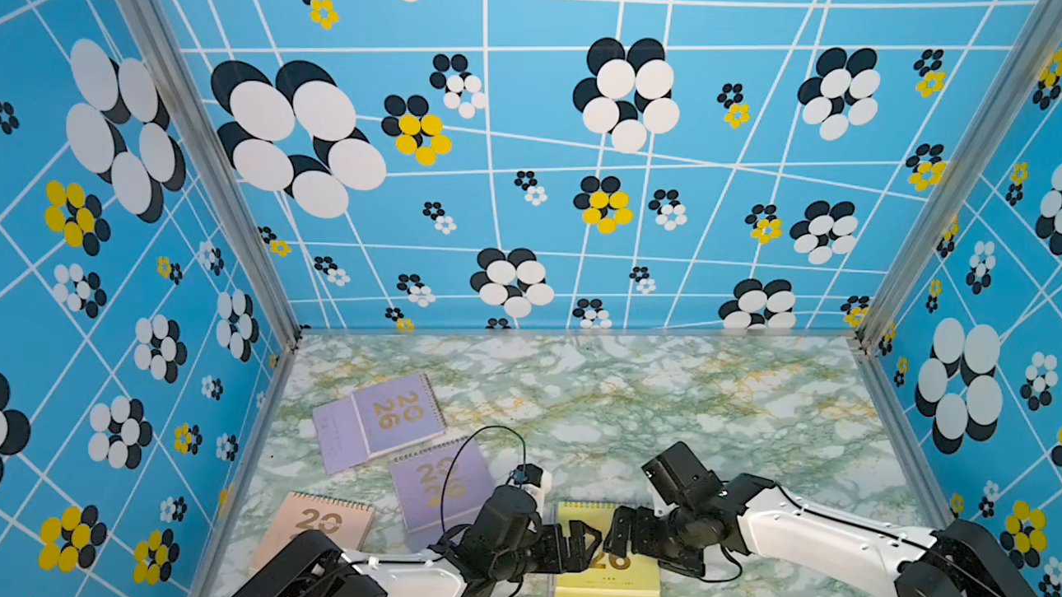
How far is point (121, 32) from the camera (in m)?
0.782
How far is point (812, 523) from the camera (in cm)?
57.0
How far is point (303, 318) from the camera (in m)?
1.247
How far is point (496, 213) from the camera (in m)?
1.071
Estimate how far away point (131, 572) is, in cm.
80.9
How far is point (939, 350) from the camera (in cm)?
106.1
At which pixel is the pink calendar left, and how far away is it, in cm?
(346, 522), 95.8 cm
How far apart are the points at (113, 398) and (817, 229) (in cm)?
113.2
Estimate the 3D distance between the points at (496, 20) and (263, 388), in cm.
77.9
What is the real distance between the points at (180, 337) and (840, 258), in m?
1.136
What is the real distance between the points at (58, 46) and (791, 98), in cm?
94.8
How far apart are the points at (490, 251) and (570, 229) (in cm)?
15.5
